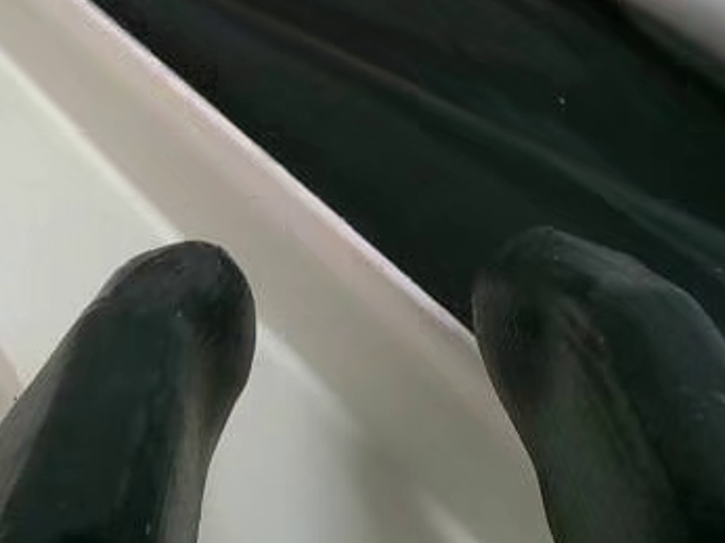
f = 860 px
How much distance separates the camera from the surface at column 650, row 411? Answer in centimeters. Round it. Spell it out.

six centimetres

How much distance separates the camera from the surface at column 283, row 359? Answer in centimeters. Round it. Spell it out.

fourteen centimetres

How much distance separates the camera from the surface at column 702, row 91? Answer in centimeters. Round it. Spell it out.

twenty-five centimetres

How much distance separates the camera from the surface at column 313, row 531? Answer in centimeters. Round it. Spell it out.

twelve centimetres

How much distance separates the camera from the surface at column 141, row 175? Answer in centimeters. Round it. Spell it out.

sixteen centimetres

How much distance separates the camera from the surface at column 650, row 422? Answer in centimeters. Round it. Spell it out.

six centimetres

